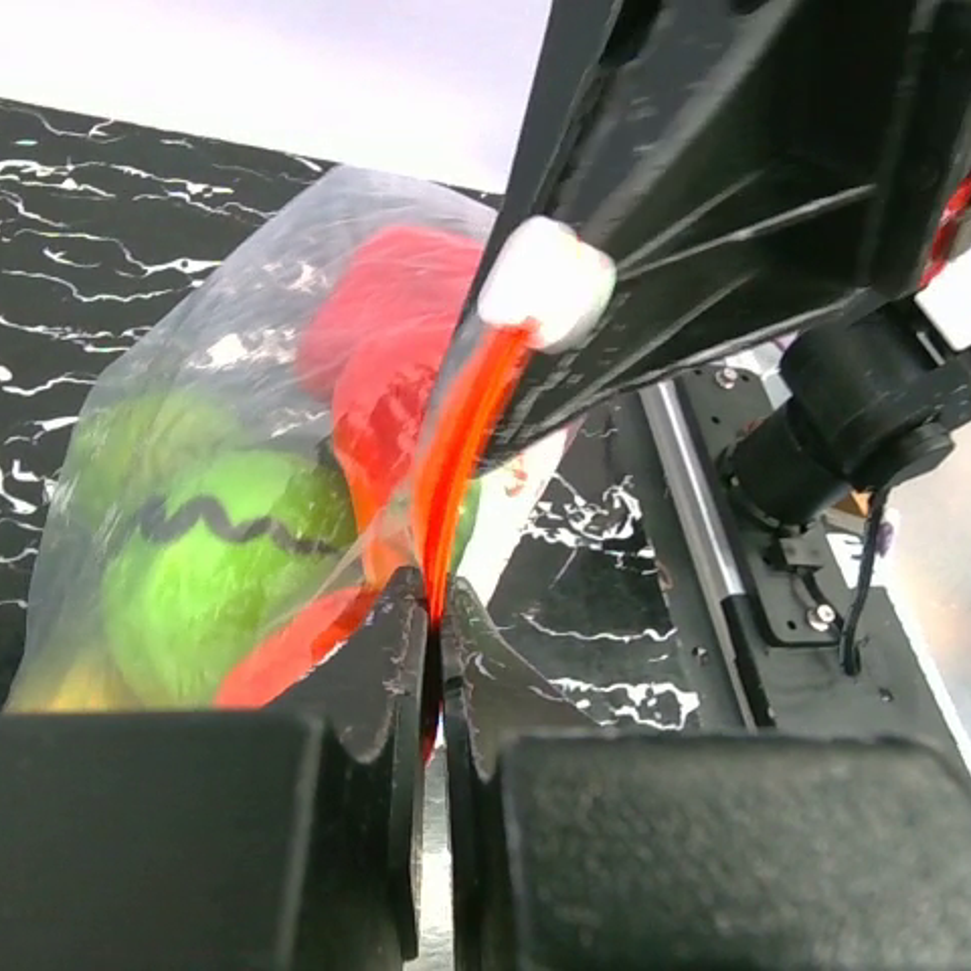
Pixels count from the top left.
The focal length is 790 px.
**teleop check: sideways distance from claw to the white slider at column 553, row 282?**
Right by 0.016 meters.

**In gripper-forward terms, how far away is the white slider at column 553, row 282 from the tips?**
0.012 meters.

